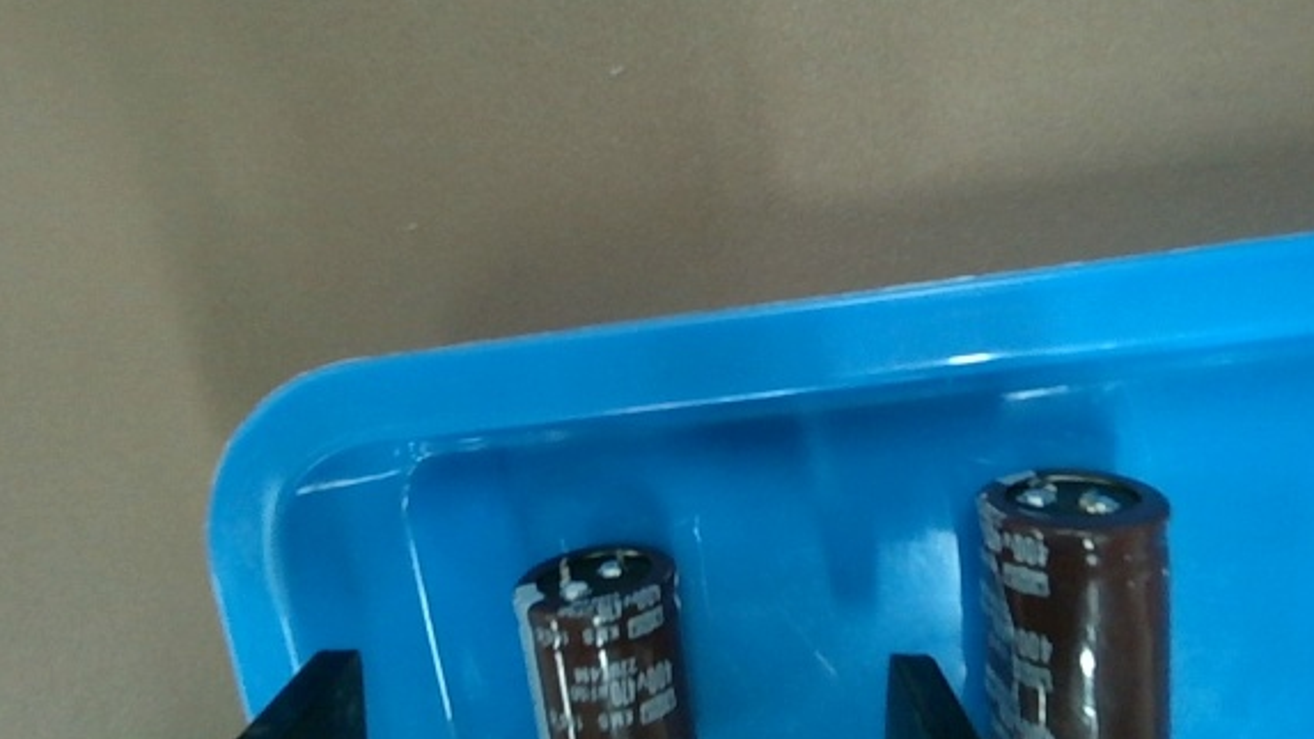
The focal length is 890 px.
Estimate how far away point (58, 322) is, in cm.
18.6
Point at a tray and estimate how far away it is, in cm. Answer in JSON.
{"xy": [803, 448], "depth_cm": 16.8}
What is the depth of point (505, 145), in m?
0.166
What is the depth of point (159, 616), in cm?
19.7
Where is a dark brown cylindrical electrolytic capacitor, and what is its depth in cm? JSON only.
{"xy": [599, 607], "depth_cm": 15.3}
